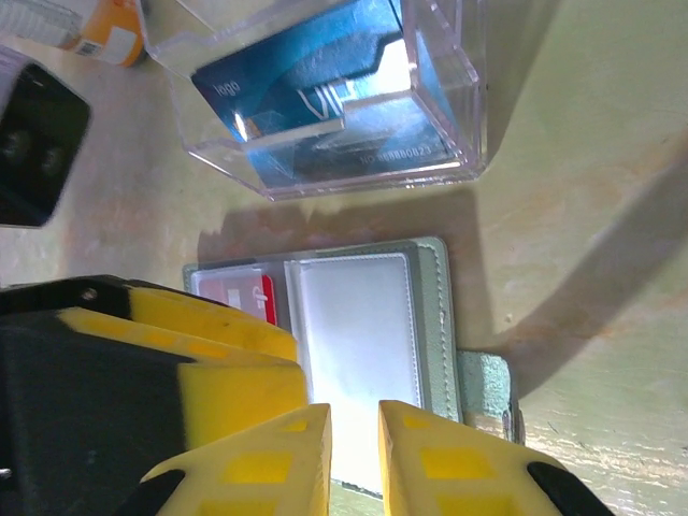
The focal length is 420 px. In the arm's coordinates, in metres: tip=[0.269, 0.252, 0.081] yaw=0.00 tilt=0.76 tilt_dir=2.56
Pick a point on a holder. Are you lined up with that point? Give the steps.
Holder: pixel (430, 323)
Spot straight below the gripper: (470, 355)
Offset right in the picture ≈ -0.013 m
Offset up in the picture ≈ 0.011 m
Picture right, in the arm's axes = (cos(yaw), sin(yaw)) = (cos(0.00), sin(0.00)) = (1.000, 0.000)
Picture up, in the arm's axes = (-sin(yaw), cos(yaw)) = (0.000, 1.000)
Move = offset right × picture right + offset up × picture up = -0.013 × (1.000, 0.000) + 0.011 × (0.000, 1.000) = (-0.013, 0.011) m
New position = tip + move = (0.269, 0.252) + (-0.013, 0.011) = (0.256, 0.263) m
Length of the move = √((-0.013)² + 0.011²) = 0.017 m
Lined up (within 0.02 m)? 0.017 < 0.02, so yes
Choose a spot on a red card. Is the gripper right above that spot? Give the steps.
Red card: pixel (242, 296)
Spot straight below the gripper: (470, 355)
Offset right in the picture ≈ -0.108 m
Offset up in the picture ≈ 0.015 m
Picture right, in the arm's axes = (cos(yaw), sin(yaw)) = (cos(0.00), sin(0.00)) = (1.000, 0.000)
Picture up, in the arm's axes = (-sin(yaw), cos(yaw)) = (0.000, 1.000)
Move = offset right × picture right + offset up × picture up = -0.108 × (1.000, 0.000) + 0.015 × (0.000, 1.000) = (-0.108, 0.015) m
New position = tip + move = (0.269, 0.252) + (-0.108, 0.015) = (0.161, 0.267) m
Length of the move = √((-0.108)² + 0.015²) = 0.109 m
Lined up (within 0.02 m)? 0.109 ≥ 0.02, so no
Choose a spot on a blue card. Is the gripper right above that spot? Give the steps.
Blue card: pixel (323, 97)
Spot straight below the gripper: (470, 355)
Offset right in the picture ≈ -0.036 m
Offset up in the picture ≈ 0.087 m
Picture right, in the arm's axes = (cos(yaw), sin(yaw)) = (cos(0.00), sin(0.00)) = (1.000, 0.000)
Picture up, in the arm's axes = (-sin(yaw), cos(yaw)) = (0.000, 1.000)
Move = offset right × picture right + offset up × picture up = -0.036 × (1.000, 0.000) + 0.087 × (0.000, 1.000) = (-0.036, 0.087) m
New position = tip + move = (0.269, 0.252) + (-0.036, 0.087) = (0.233, 0.339) m
Length of the move = √((-0.036)² + 0.087²) = 0.094 m
Lined up (within 0.02 m)? 0.094 ≥ 0.02, so no
